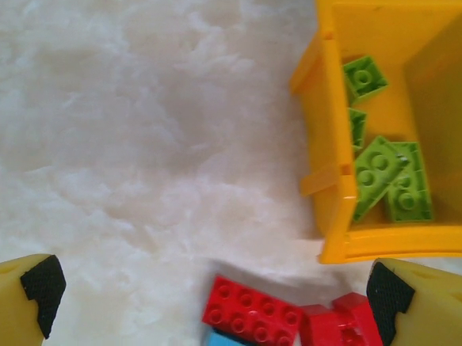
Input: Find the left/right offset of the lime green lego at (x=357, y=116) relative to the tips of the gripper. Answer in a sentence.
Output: Laterally, the lime green lego at (x=357, y=116) lies away from the gripper tips by 4.5 inches to the right.
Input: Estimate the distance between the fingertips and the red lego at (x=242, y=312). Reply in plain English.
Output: Straight-line range from the fingertips to the red lego at (x=242, y=312): 5.4 inches.
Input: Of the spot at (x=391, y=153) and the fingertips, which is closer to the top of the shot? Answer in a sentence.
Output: The spot at (x=391, y=153) is closer to the top edge than the fingertips.
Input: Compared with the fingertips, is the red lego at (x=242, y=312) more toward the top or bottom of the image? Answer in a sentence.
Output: The red lego at (x=242, y=312) is nearer the bottom of the image than the fingertips.
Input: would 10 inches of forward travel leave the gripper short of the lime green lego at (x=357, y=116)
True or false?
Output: False
